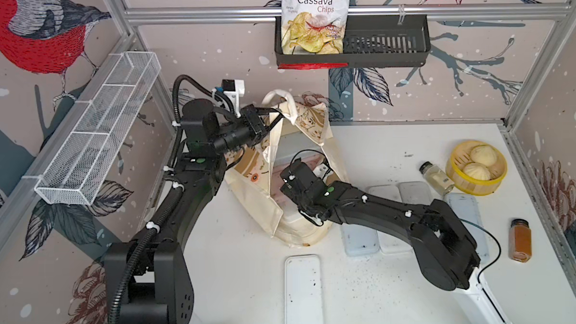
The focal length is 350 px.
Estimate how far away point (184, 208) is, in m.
0.538
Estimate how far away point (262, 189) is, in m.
0.814
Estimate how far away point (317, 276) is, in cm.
86.4
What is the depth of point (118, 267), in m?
0.447
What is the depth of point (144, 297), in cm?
46.1
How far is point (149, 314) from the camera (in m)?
0.456
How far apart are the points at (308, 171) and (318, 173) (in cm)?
13.9
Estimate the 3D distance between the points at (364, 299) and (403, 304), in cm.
9.3
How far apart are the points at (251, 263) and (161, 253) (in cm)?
47.5
